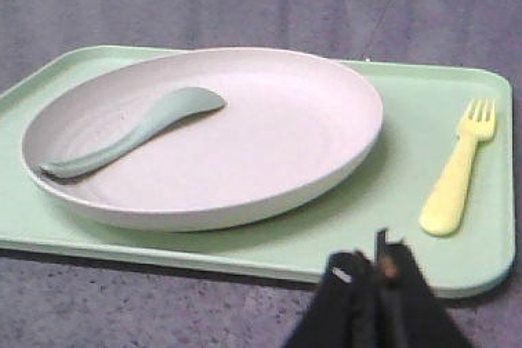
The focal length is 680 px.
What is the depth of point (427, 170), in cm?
43.5
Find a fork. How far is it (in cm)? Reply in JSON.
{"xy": [443, 206], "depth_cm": 38.6}
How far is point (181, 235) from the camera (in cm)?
37.7
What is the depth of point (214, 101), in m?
0.504
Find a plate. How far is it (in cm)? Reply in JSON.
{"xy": [297, 124], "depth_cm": 48.8}
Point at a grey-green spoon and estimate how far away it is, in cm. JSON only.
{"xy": [187, 102], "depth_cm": 48.9}
